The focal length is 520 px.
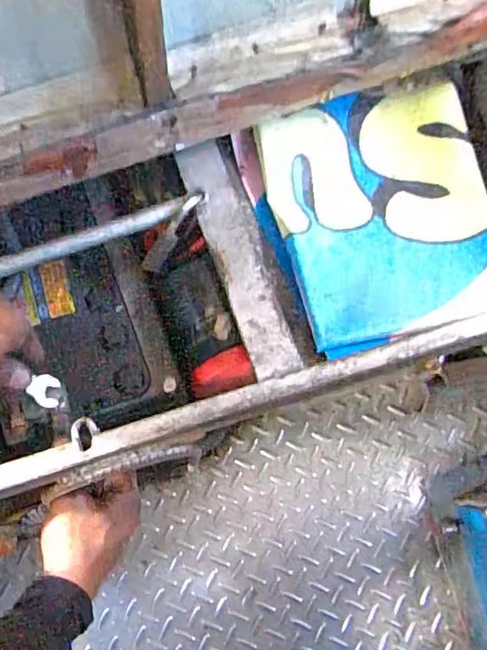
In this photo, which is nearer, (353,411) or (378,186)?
(378,186)

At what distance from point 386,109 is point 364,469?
0.373 m

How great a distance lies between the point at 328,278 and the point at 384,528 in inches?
12.38

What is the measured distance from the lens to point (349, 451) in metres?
0.640

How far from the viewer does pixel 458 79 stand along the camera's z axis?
581 millimetres

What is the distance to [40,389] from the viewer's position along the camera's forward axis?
40.8 cm

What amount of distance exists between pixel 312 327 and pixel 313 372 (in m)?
0.066

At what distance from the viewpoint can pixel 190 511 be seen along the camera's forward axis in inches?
23.50

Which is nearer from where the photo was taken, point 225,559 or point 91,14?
point 91,14

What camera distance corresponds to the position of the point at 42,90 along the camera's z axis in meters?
0.439

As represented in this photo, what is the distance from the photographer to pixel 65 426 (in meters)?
0.435

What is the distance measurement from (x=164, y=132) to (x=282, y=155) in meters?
0.123

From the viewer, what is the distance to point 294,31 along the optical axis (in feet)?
1.609

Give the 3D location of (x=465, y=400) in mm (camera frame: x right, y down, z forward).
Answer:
(274, 103, 672)

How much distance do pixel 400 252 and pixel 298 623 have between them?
0.415m

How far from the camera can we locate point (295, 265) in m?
0.503

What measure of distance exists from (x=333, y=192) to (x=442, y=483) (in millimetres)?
357

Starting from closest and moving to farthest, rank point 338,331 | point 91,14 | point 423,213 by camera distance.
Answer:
1. point 91,14
2. point 338,331
3. point 423,213

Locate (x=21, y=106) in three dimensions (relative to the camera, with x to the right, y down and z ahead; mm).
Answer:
(-169, -153, 440)

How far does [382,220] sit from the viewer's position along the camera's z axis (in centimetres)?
53.9

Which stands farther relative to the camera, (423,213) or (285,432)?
(285,432)

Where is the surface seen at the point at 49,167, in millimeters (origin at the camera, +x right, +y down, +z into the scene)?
(-150, -111, 437)

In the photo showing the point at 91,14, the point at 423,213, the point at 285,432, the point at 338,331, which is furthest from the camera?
the point at 285,432
